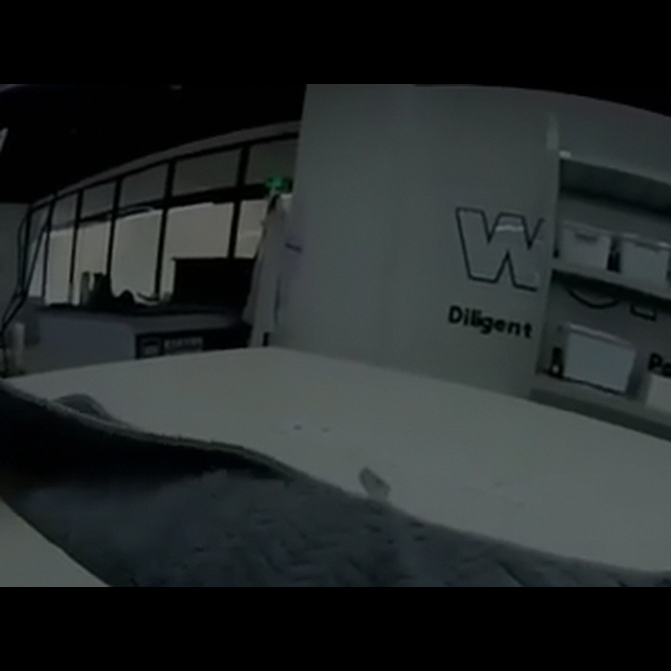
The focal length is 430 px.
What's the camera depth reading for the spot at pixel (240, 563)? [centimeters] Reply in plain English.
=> 21 centimeters or so.
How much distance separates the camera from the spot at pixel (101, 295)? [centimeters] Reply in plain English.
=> About 243 centimeters from the camera.
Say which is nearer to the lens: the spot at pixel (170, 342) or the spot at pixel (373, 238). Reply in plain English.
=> The spot at pixel (170, 342) is closer.
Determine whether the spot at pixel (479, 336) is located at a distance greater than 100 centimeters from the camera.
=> yes
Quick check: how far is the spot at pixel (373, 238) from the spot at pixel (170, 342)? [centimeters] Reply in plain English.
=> I'd say 142 centimeters.
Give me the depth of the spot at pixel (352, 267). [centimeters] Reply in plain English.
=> 282 centimeters.
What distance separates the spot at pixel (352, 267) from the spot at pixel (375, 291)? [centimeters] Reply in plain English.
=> The distance is about 22 centimeters.
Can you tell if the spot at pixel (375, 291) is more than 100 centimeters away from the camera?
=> yes
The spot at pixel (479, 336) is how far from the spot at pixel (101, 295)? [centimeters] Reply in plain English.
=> Roughly 234 centimeters.
